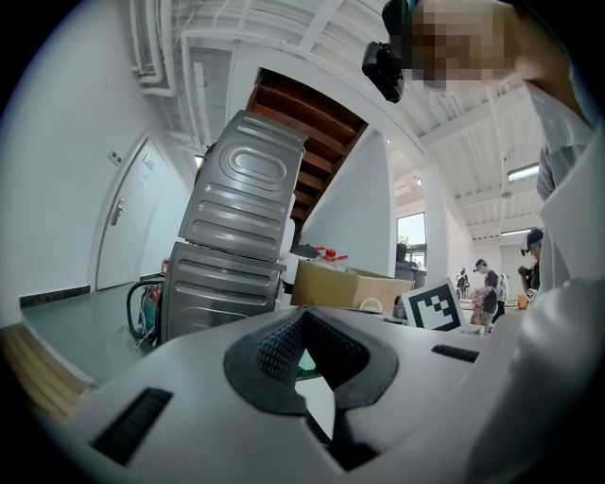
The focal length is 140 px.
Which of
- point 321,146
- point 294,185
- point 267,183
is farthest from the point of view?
point 321,146

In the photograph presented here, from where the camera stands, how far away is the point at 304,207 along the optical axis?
224.3 cm

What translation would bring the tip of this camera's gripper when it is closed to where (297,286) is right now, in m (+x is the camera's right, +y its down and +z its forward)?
(-0.054, 0.277, 0.831)

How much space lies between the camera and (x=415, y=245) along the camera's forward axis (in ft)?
10.425

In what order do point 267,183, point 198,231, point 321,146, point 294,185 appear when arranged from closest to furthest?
point 198,231 → point 267,183 → point 294,185 → point 321,146

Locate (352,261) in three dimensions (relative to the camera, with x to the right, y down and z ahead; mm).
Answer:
(470, 225, 1346)

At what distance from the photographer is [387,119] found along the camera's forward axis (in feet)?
3.543

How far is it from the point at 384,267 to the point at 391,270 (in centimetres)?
6.9

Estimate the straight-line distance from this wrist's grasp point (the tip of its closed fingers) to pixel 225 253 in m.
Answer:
0.590

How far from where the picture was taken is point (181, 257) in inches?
19.53

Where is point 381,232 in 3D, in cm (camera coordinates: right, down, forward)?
(64.8, -5.4, 111.0)

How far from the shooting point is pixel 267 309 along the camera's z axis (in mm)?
632

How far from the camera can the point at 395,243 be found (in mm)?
1050

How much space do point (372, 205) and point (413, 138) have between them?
1.022m

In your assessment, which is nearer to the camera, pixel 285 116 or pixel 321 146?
pixel 285 116

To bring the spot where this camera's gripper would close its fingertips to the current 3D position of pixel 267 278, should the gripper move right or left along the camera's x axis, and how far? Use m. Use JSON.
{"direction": "left", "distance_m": 0.178}

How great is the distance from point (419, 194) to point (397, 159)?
1.242 m

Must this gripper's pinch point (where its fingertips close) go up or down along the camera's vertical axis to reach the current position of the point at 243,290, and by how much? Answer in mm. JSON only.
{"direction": "down", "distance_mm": 183}

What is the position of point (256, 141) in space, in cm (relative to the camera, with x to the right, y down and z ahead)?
(-26.4, -54.3, 68.5)

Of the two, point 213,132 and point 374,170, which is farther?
point 213,132

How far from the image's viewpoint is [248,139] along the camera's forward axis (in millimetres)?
664

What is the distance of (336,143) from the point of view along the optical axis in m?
1.533

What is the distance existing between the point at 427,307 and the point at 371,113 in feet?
5.650

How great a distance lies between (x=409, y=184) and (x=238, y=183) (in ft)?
10.710

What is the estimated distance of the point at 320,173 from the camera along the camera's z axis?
71.35 inches

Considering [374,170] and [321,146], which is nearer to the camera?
[374,170]

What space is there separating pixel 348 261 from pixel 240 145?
130.9 cm
